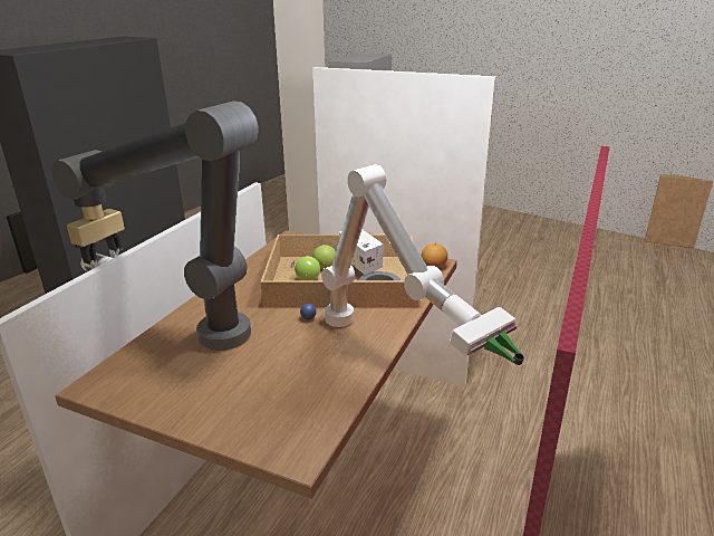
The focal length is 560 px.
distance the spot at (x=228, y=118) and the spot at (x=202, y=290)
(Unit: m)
Somewhere around 0.39 metres.
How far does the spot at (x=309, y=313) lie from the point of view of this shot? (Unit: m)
1.37 metres from the camera.
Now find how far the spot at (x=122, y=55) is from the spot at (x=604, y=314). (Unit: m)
2.37 metres
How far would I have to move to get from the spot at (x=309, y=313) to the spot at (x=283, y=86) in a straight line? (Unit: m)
My estimate is 1.65 metres.
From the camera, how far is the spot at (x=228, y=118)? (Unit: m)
1.04 metres from the camera.
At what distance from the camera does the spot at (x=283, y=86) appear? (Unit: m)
The depth is 2.69 metres.
